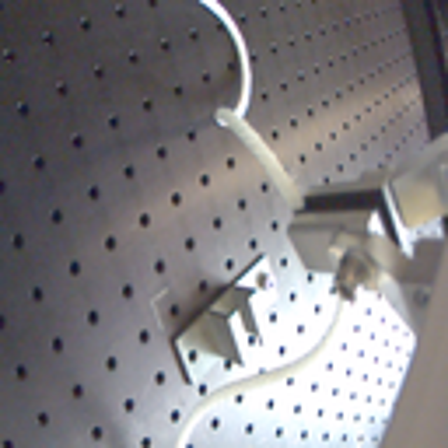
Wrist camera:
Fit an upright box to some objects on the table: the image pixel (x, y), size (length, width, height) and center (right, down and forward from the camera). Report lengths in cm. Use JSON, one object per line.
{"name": "metal bracket", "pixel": [225, 330], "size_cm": [8.8, 3.3, 3.0], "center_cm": [1.1, 5.2, 25.0]}

